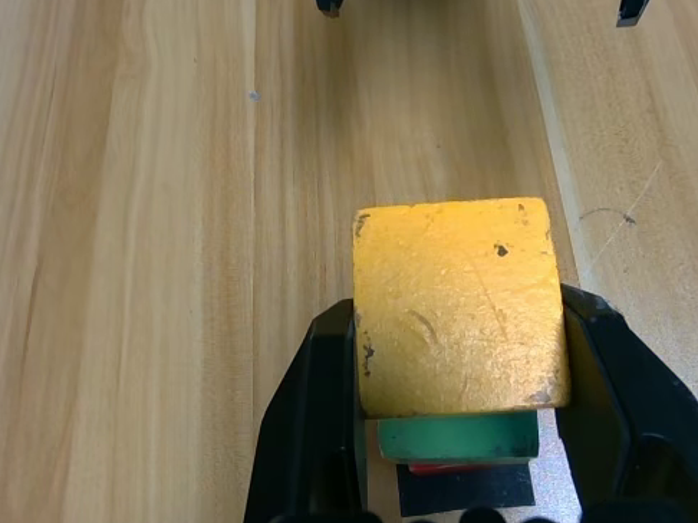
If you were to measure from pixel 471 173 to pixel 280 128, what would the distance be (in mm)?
91

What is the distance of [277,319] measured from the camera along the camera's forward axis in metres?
0.237

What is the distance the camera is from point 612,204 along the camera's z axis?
0.766 feet

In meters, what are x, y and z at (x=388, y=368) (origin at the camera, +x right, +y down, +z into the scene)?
(0.008, 0.021, 0.110)

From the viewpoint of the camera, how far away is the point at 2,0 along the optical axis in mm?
313

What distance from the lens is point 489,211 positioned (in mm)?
117

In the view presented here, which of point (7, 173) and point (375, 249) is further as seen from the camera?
point (7, 173)

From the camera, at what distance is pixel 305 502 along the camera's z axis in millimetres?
76

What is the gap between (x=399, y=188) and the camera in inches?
9.89

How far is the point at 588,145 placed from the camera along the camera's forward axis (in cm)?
24.5

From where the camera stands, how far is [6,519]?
8.59 inches

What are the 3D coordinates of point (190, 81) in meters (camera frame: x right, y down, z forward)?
(-0.077, -0.088, 0.285)

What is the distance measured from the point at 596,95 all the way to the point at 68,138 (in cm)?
24.8

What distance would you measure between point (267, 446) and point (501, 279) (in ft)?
0.184

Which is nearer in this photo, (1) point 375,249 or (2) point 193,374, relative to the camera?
(1) point 375,249

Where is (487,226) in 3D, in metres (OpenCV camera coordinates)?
(0.029, -0.007, 0.116)

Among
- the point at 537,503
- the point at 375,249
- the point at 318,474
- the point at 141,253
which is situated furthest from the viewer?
the point at 141,253

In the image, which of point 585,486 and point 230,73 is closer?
point 585,486

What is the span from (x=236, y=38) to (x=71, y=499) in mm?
222

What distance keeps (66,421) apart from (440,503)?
5.99 inches

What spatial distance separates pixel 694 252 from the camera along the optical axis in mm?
221

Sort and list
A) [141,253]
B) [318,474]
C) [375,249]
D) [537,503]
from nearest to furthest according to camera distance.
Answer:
1. [318,474]
2. [375,249]
3. [537,503]
4. [141,253]

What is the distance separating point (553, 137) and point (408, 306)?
0.558 ft
